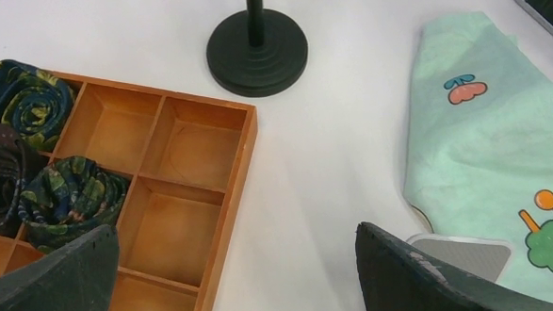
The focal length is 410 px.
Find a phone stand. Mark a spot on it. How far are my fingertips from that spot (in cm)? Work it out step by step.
Where the fingertips would meet: at (235, 233), depth: about 14.9 cm
Phone stand: at (258, 40), depth: about 42.8 cm
Forward = object depth - fingertip depth = 42.8 - 14.9 = 27.9 cm
Right of the fingertips: about 2.0 cm
Down from the fingertips: about -16.9 cm
Straight-line distance = sqrt(forward^2 + right^2 + down^2) = sqrt(27.9^2 + 2.0^2 + (-16.9)^2) = 32.7 cm
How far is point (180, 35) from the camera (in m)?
0.48
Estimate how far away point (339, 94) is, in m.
0.43
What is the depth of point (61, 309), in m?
0.10
